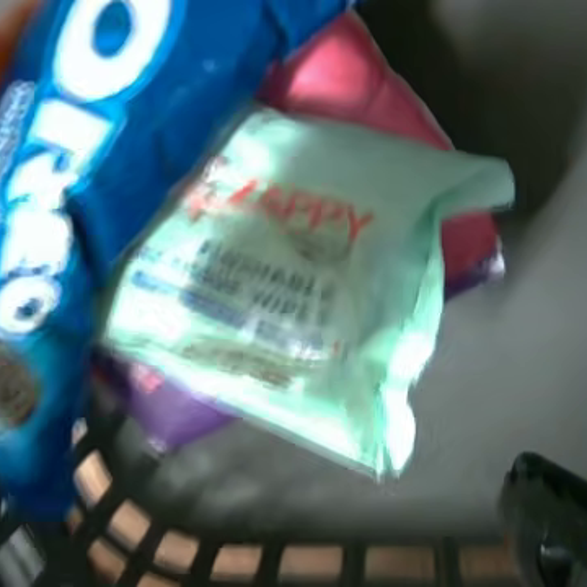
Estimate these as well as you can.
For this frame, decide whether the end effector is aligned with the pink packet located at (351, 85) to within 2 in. no
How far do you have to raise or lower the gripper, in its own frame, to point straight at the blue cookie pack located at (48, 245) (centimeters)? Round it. 3 up
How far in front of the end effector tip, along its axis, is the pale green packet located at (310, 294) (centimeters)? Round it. 3
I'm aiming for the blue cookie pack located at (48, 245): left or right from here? left
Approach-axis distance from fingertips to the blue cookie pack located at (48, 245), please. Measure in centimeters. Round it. 3
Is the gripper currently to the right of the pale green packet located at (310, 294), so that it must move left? no
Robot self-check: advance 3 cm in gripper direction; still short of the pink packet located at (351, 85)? yes
